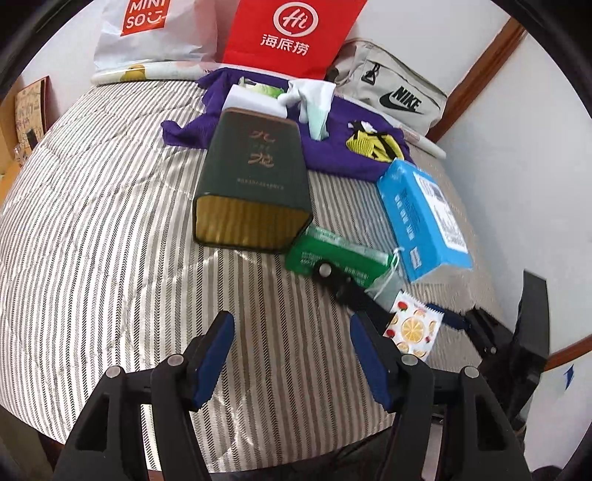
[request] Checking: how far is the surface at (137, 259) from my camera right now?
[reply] Somewhere near 148 mm.
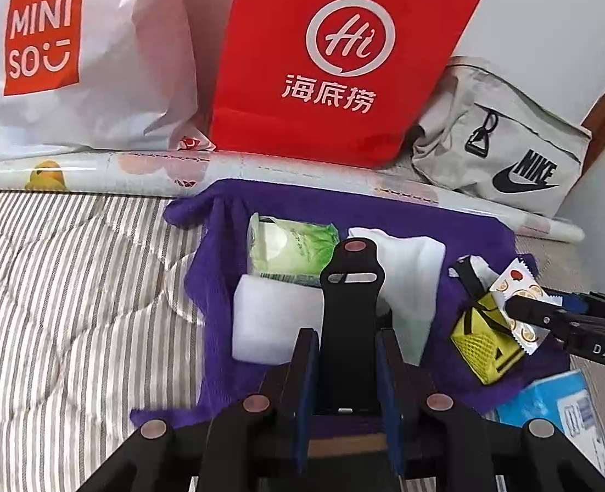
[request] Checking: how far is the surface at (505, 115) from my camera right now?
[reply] Somewhere near 351 mm.
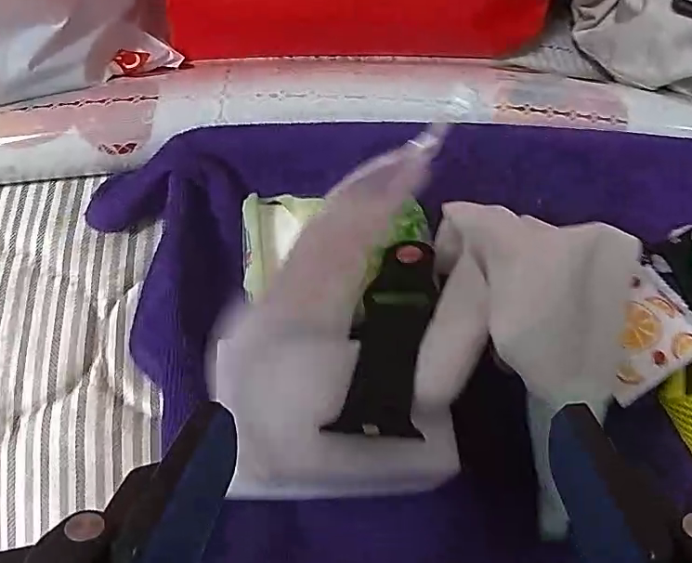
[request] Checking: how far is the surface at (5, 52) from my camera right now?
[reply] Somewhere near 217 mm.
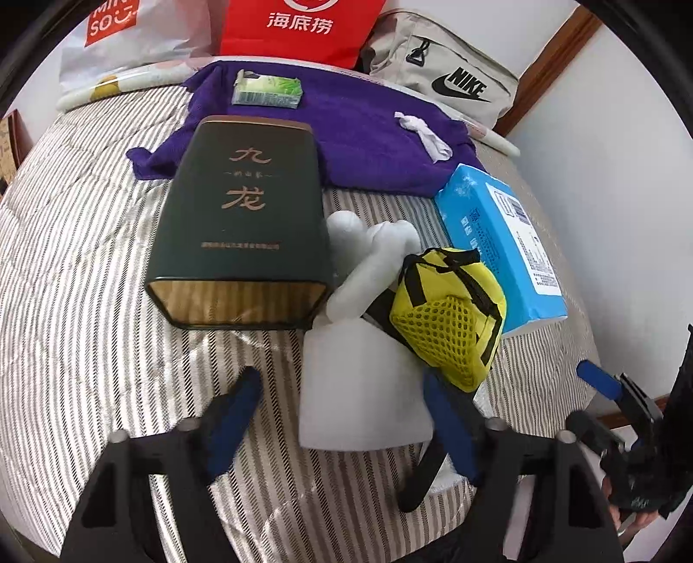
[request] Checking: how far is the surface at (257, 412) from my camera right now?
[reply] Somewhere near 131 mm.
